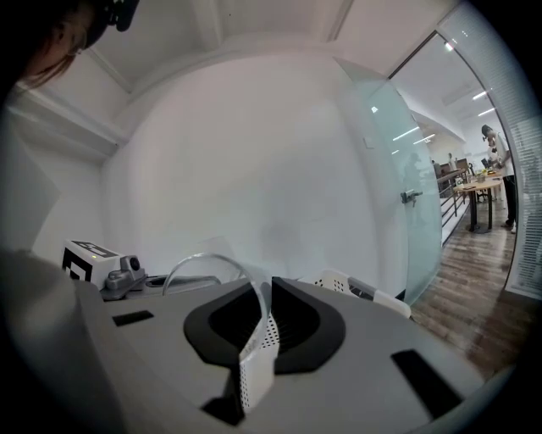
1. What distance separates the spot at [303, 114] from the spot at [369, 160], in cm?
Roughly 56.1 cm
2. Depth of the spot at [356, 214] from the viewer, in cm?
Roughly 72.6 cm
3. The spot at [369, 160] — depth, in cm?
Roughly 73.6 cm
4. How far off is the spot at [297, 215] from whoever took this picture, in cm?
Roughly 70.4 cm
5. what depth is the spot at [235, 162] at
[cm]
Roughly 69.0 cm
6. Estimate how far the spot at [354, 234] lies from the spot at [235, 162] in the physical scene. [cm]
Roughly 84.4 cm
7. I'm wondering how far the spot at [356, 214] is from the spot at [297, 215]. [cm]
Roughly 39.0 cm
